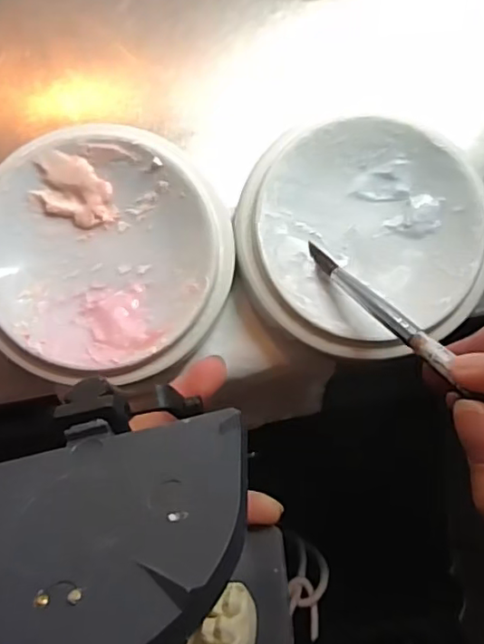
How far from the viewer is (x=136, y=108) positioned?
0.228 m

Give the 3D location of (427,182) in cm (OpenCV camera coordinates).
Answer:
(6.7, -5.0, 21.7)

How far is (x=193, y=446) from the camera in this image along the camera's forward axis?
0.124 m

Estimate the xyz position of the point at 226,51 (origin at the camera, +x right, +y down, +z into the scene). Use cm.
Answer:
(-0.6, -10.6, 23.6)

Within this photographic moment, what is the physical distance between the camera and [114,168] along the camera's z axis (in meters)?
0.209

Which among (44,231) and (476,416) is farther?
(44,231)

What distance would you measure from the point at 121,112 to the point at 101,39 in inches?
1.30

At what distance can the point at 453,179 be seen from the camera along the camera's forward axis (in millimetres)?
215

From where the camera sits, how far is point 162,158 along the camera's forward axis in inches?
8.08

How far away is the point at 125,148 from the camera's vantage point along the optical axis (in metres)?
0.205

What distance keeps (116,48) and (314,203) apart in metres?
0.101

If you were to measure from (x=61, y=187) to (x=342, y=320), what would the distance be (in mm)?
109

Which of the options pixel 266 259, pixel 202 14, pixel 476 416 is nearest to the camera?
pixel 476 416

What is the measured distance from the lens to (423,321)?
0.672 ft

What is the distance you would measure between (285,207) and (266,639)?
0.138 m

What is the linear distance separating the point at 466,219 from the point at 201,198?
3.71 inches

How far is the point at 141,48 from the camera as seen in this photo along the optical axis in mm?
234

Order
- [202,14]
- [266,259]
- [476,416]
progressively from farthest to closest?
1. [202,14]
2. [266,259]
3. [476,416]

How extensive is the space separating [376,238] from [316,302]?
0.036 metres

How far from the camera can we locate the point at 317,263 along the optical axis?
21.0cm

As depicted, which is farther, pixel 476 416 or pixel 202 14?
pixel 202 14

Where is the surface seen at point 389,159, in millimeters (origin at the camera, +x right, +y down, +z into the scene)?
(53, -59, 219)

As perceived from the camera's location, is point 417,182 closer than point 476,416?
No
